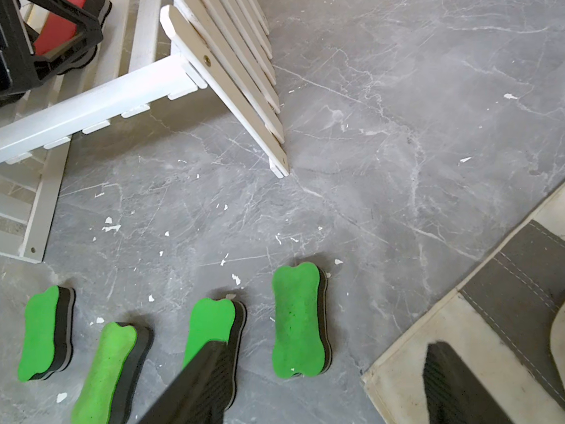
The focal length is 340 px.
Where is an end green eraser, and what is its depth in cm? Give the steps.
Location: (49, 313)
Endpoints: (25, 331), (70, 337)
Size in pixels = sqrt((70 - 25)**2 + (337 - 331)**2) = 45 px
Physical size ~ 4.1 cm
Depth = focal length * physical size / size in pixels = 340 * 4.1 / 45 = 31.0 cm
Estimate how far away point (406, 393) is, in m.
0.219
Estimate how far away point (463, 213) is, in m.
0.264
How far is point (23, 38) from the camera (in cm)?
17.9
